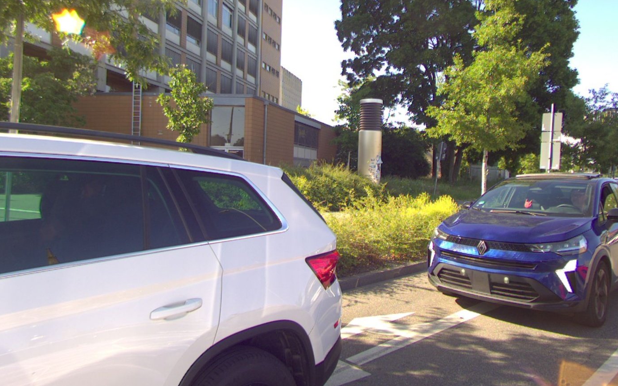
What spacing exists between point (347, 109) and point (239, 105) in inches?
228

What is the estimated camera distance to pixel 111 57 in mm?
4237

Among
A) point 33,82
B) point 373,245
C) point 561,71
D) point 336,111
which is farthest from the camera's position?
point 561,71

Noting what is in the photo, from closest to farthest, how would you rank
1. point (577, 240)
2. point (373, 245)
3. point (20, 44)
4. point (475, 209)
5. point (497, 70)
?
1. point (20, 44)
2. point (577, 240)
3. point (475, 209)
4. point (373, 245)
5. point (497, 70)

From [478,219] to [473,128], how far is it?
258 inches

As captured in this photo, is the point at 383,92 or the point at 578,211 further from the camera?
the point at 383,92

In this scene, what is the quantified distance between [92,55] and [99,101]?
71.8 feet

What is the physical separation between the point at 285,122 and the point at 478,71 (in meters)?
16.4

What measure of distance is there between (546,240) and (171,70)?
424cm

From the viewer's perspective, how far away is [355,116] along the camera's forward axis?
22.9m

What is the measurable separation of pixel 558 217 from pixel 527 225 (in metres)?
0.39

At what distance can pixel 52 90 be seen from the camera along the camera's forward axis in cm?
2031

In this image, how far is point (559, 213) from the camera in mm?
5221

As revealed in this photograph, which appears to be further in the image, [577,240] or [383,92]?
[383,92]

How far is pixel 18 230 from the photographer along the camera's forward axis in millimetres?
2555

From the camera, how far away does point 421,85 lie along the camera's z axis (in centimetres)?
3341

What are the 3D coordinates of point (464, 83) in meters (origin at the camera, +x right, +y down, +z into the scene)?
(3.90, -2.66, 11.36)

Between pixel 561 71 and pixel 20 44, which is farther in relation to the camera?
pixel 561 71

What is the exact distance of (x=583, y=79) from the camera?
101ft

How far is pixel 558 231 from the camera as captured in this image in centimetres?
468

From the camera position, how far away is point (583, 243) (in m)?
4.67

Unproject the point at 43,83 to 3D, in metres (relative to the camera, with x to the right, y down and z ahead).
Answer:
(-11.96, -4.75, 18.96)

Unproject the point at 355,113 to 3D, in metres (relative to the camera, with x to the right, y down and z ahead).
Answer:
(2.28, -3.81, 22.16)
